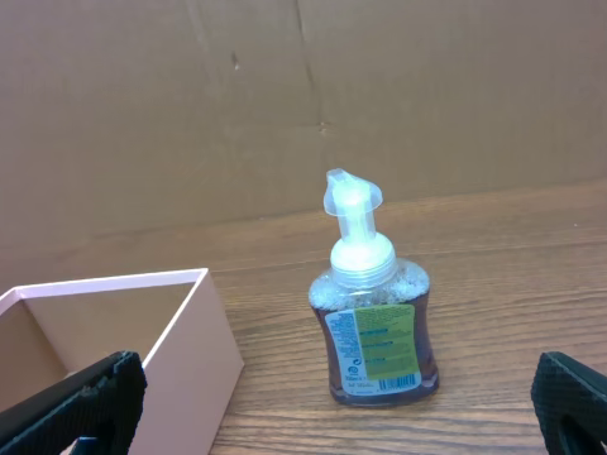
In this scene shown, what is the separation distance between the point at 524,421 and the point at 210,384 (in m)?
0.220

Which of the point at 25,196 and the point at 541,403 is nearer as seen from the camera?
the point at 541,403

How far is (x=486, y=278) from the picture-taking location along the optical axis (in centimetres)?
40.4

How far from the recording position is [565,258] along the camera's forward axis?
0.404 meters

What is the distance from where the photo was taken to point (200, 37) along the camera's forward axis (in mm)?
558

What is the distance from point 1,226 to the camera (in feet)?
2.534

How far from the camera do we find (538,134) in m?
0.530

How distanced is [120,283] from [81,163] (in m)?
0.414

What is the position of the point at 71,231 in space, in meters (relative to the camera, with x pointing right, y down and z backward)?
(-0.408, 0.007, -0.751)

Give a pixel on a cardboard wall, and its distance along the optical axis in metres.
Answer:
(438, 89), 0.529 metres

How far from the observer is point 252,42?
549mm

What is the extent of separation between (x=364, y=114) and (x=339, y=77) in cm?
6.0

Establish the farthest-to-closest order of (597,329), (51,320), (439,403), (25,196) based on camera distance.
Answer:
(25,196) → (51,320) → (597,329) → (439,403)

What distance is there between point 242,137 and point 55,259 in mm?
366

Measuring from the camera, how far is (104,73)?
605 mm

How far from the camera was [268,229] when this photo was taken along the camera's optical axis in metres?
0.620

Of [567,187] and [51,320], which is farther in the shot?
[567,187]

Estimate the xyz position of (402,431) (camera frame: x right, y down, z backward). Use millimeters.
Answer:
(69, 141, -278)

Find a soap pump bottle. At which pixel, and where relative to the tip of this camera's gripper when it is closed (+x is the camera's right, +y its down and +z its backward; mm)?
(372, 316), offset (38, 23, -168)
